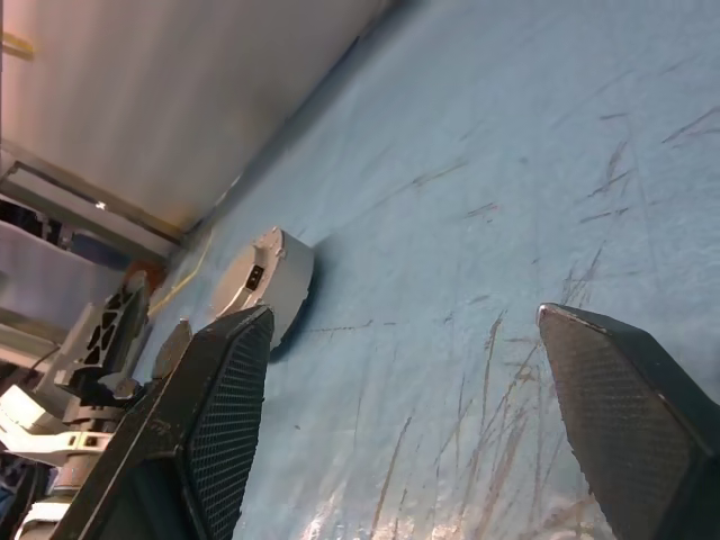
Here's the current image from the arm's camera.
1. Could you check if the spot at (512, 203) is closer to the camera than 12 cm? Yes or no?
No
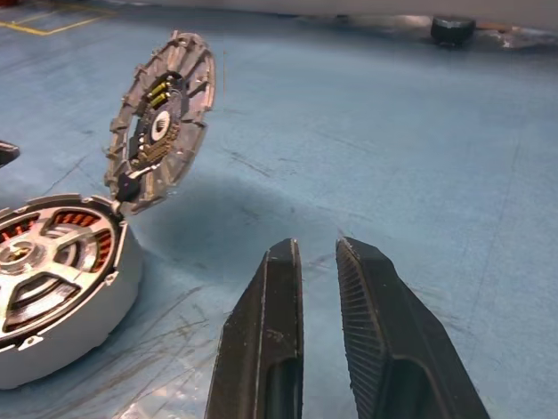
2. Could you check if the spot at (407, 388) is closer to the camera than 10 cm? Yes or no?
Yes
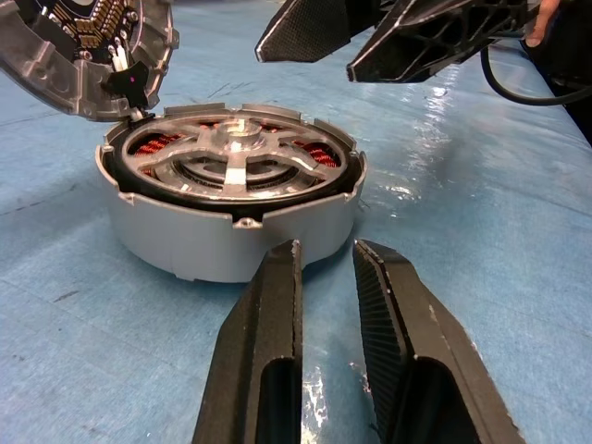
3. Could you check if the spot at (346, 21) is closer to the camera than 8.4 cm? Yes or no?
No
